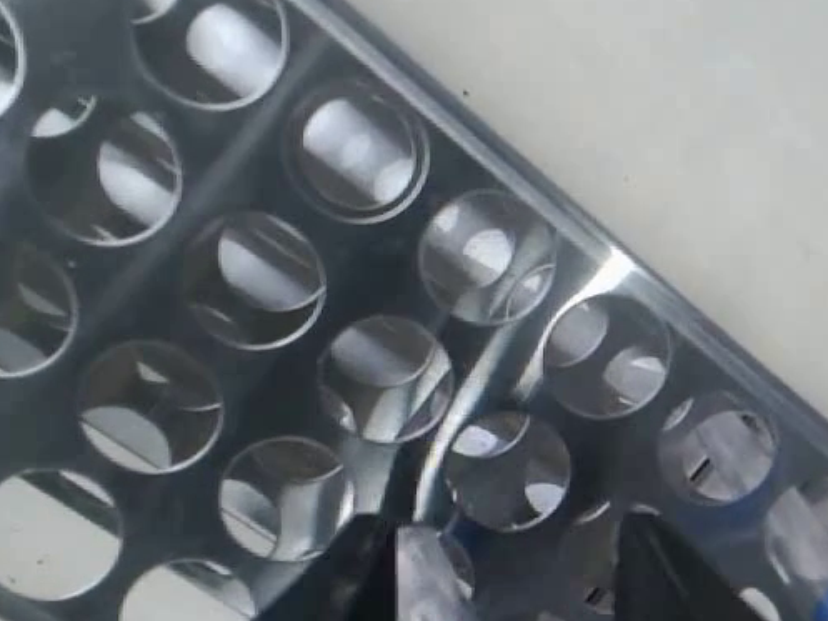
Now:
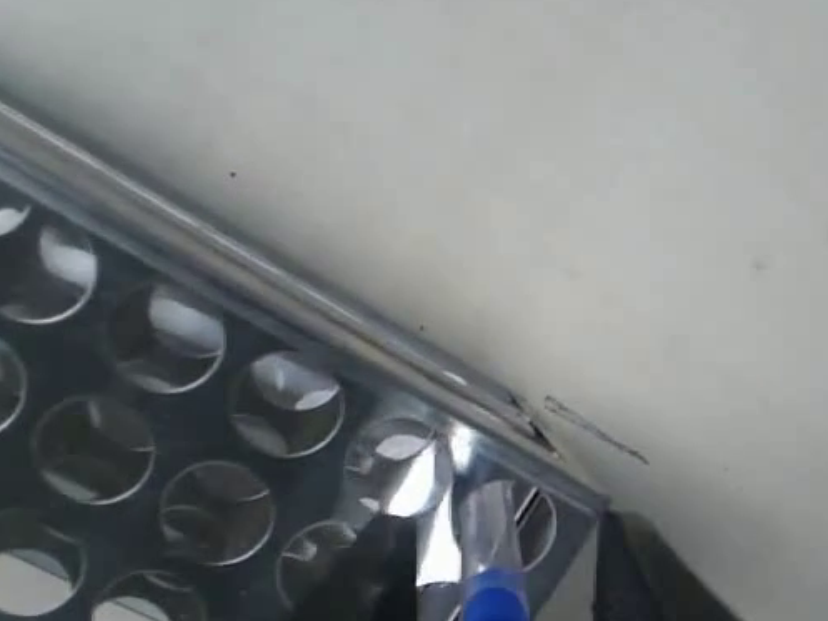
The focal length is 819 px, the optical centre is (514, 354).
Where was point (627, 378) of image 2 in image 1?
out of view
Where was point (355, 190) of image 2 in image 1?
[593, 132]
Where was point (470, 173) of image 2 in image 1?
[718, 129]
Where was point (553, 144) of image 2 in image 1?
[813, 107]
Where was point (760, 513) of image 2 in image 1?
out of view
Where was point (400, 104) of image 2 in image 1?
[657, 41]
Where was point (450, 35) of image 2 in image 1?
out of view
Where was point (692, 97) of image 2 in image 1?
out of view
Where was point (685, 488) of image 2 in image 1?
out of view
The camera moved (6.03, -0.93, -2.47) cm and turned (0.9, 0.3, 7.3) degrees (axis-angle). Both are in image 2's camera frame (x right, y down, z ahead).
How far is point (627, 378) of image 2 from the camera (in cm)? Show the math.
In image 1: out of view, so can't triangulate
Estimated depth ≈ 27.3 cm
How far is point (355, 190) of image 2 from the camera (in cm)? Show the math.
In image 1: (593, 132)
Lens distortion: small
With the camera's turn undone = (593, 132) rotated by (-0.9, -0.3, -7.3) degrees = (560, 138)
Parallax in x = 560 − 355 = 205 px
Pixels from centre = 560 − 514 = 46 px
Depth = (focal length × move right − pixels from centre × move ahead) ÷ parallax = (819 × 6.03 − 46 × (-2.47)) ÷ 205 = (4938.57 − (-113.62)) ÷ 205 = 5052.19 ÷ 205 = 24.6 cm
